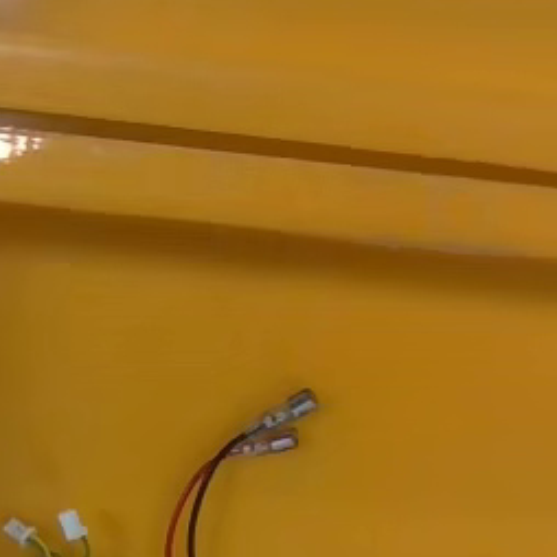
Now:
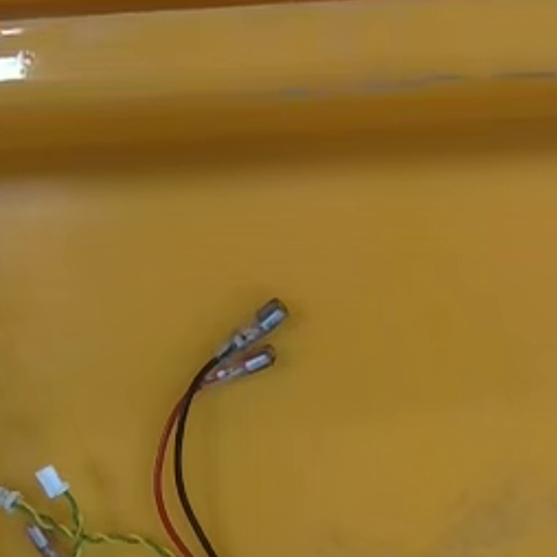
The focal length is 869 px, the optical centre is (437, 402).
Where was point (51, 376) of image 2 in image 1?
[86, 426]
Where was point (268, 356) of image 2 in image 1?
[293, 439]
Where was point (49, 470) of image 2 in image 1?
[71, 513]
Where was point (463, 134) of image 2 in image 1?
[500, 272]
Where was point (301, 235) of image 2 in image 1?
[341, 336]
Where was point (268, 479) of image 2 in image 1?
[271, 548]
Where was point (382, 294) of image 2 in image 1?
[404, 399]
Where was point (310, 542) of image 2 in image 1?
out of view
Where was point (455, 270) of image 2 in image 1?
[472, 387]
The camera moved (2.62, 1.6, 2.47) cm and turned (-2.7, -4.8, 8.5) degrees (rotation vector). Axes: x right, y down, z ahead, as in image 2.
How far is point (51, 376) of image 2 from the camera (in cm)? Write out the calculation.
Same point in image 1: (86, 426)
Lens distortion: small
Without the rotation = (86, 426) rotated by (2.7, 4.8, -8.5) degrees = (172, 430)
Parallax in x = 172 - 51 = 121 px
Pixels from centre = 172 - 437 = -265 px
Depth = (focal length * move right - pixels from centre * move ahead) / parallax = (869 * 2.62 - (-265) * 2.47) / 121 = (2276.78 - (-654.55)) / 121 = 2931.33 / 121 = 24.2 cm
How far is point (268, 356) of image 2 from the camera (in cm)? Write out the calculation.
Same point in image 1: (293, 439)
Lens distortion: small
Without the rotation = (293, 439) rotated by (2.7, 4.8, -8.5) degrees = (371, 413)
Parallax in x = 371 - 268 = 103 px
Pixels from centre = 371 - 437 = -66 px
Depth = (focal length * move right - pixels from centre * move ahead) / parallax = (869 * 2.62 - (-66) * 2.47) / 103 = (2276.78 - (-163.02)) / 103 = 2439.8 / 103 = 23.7 cm
